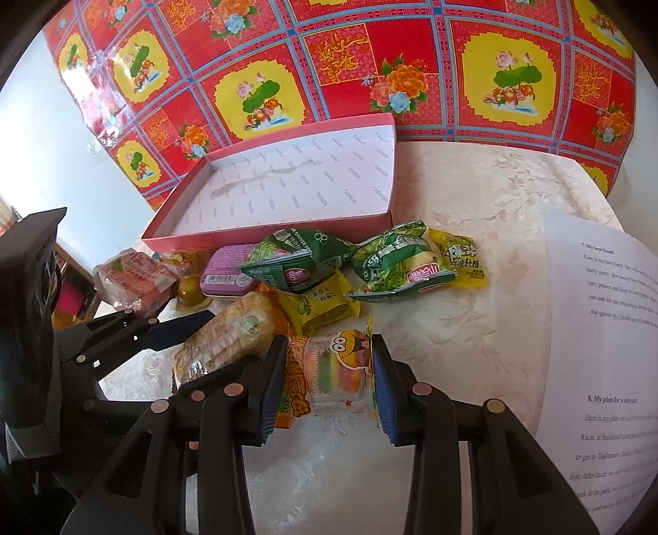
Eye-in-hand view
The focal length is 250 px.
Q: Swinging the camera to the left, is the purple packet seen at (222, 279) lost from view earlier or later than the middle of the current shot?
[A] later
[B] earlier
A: A
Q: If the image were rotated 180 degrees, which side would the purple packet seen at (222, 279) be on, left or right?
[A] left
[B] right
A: B
